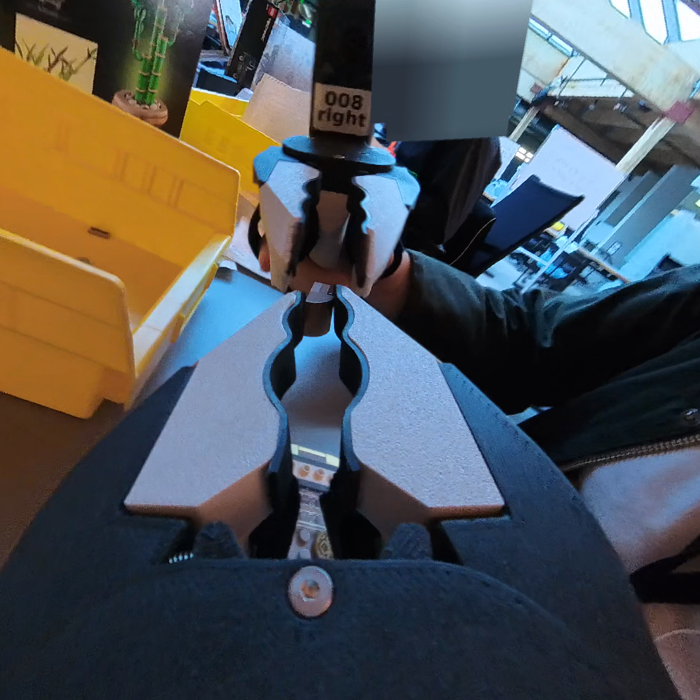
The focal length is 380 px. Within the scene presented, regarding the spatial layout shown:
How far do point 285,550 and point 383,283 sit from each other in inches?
9.66

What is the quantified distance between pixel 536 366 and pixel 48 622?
17.13 inches

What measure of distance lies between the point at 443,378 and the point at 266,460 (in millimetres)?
46

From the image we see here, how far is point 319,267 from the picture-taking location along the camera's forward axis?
0.808 ft

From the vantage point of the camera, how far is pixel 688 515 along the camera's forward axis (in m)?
0.260

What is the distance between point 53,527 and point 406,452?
61mm

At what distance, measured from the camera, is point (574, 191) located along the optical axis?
3.590 meters

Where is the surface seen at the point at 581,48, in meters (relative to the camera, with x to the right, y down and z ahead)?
(2.954, -3.906, 4.876)

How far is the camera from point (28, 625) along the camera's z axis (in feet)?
0.164

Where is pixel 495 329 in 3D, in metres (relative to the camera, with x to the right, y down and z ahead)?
(0.150, -0.024, 0.410)

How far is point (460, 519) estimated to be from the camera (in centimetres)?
6.6

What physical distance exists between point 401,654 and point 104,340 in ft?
0.520

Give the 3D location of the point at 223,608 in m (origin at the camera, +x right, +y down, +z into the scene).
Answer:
(-0.016, 0.033, 0.050)

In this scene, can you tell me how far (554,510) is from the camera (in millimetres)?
68

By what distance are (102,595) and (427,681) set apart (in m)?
0.044

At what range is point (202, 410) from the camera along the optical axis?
0.267 feet

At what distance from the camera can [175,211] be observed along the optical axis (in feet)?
1.022

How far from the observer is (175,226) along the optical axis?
0.318m
